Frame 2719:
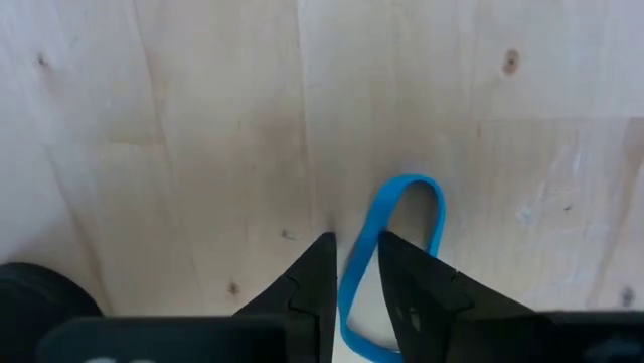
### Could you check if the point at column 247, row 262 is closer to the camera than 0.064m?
No.

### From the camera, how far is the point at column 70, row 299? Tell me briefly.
Roughly 0.127m.

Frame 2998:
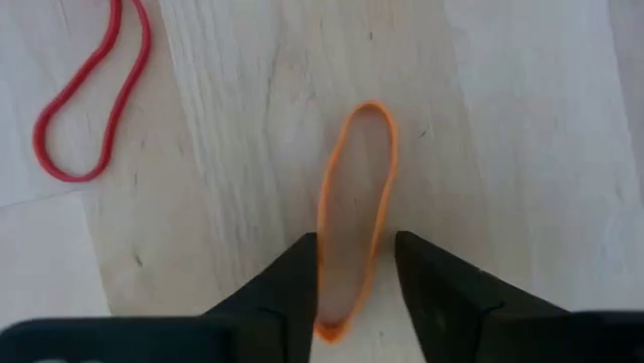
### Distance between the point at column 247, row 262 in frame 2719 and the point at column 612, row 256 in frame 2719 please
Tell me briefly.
Somewhere around 0.115m.

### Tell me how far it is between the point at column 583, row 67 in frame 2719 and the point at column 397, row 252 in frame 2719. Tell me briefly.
It's about 0.065m.

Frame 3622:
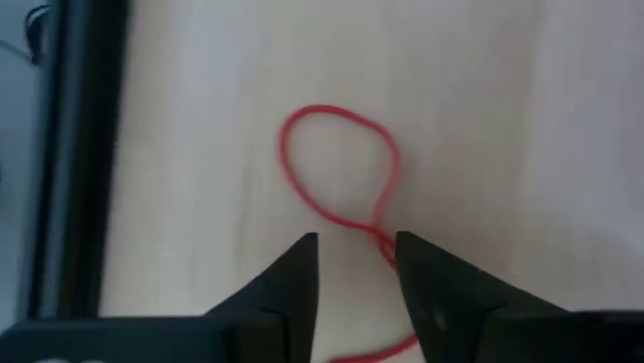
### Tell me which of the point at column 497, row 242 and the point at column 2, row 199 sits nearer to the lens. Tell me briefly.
The point at column 497, row 242 is the nearer one.

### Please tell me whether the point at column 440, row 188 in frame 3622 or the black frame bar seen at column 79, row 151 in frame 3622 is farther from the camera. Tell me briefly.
I'd go with the black frame bar seen at column 79, row 151 in frame 3622.

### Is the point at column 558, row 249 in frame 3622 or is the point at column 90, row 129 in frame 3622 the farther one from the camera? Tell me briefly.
The point at column 90, row 129 in frame 3622 is deeper.

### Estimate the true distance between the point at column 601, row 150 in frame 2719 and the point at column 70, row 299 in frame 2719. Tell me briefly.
Roughly 0.187m in a straight line.

